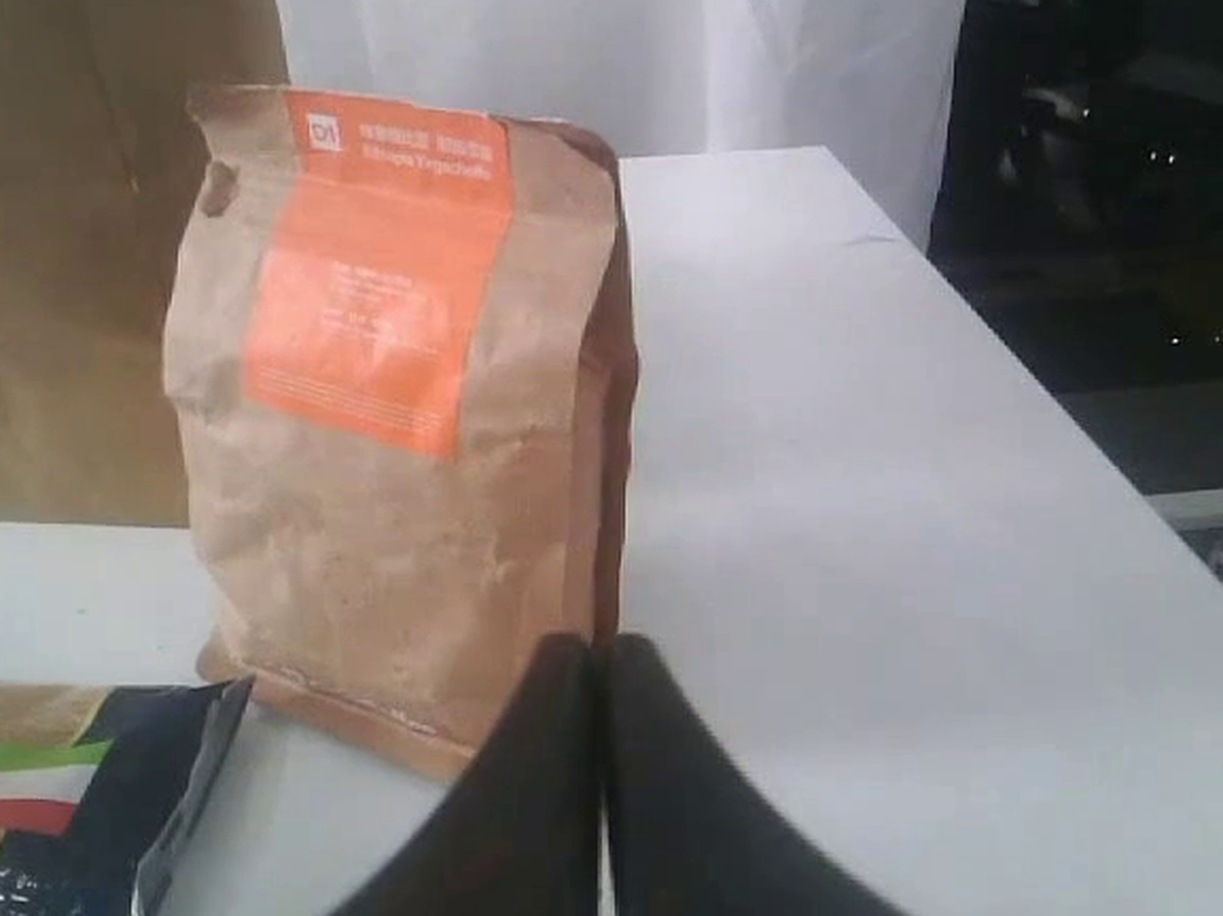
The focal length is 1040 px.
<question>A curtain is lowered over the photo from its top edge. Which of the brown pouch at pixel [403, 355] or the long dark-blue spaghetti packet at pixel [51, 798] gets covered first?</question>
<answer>The brown pouch</answer>
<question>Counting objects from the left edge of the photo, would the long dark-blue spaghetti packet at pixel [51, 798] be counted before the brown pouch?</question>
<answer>Yes</answer>
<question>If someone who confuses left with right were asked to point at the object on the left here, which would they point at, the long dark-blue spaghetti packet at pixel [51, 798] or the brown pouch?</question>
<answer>The brown pouch</answer>
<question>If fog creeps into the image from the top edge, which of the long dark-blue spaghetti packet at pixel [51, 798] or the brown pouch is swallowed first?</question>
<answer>The brown pouch</answer>
